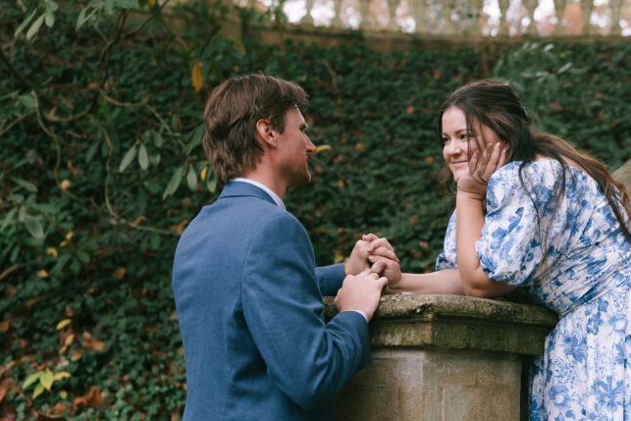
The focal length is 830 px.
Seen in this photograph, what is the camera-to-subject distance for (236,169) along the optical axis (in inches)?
84.4

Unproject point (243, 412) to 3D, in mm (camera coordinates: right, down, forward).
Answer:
(-160, 455, 1864)

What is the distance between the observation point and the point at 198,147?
5961 millimetres

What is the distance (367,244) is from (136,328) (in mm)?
3340

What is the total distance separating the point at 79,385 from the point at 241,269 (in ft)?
11.7

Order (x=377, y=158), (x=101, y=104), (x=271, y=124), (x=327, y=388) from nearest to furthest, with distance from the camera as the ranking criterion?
(x=327, y=388) → (x=271, y=124) → (x=101, y=104) → (x=377, y=158)

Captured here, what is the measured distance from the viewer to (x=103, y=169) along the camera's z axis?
667cm

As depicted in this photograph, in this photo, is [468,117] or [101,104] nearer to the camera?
[468,117]

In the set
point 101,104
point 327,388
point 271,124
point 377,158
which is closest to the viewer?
point 327,388

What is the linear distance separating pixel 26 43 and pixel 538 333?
7124mm

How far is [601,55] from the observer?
32.7 ft

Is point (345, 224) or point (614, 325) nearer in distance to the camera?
point (614, 325)

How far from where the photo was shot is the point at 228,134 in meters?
2.14

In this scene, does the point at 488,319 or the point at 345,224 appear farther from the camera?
the point at 345,224

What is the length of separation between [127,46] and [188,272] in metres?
7.45

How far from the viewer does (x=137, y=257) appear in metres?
6.01

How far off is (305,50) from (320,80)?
0.91 metres

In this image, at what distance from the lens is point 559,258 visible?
2.20m

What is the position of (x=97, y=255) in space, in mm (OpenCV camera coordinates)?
(-1529, 322, 5974)

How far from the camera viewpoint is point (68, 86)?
7.65 meters

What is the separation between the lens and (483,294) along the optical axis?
2.16 metres

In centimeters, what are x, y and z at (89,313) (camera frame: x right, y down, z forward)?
(-150, 69, 564)

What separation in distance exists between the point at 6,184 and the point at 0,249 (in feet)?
2.24
